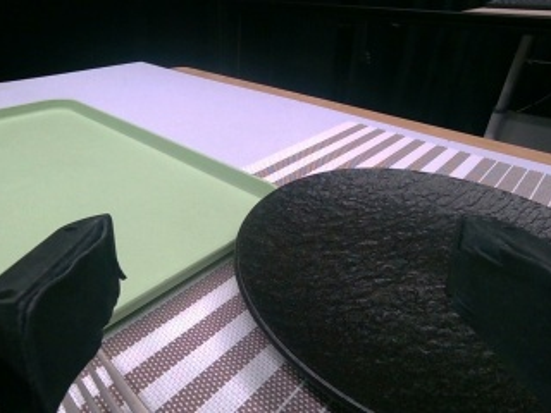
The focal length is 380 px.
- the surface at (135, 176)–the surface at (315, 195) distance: 152mm
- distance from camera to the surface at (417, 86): 1777mm
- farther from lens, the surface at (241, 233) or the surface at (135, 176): the surface at (135, 176)
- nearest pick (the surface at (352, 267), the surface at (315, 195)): the surface at (352, 267)
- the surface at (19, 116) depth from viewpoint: 424mm
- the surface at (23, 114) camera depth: 426mm
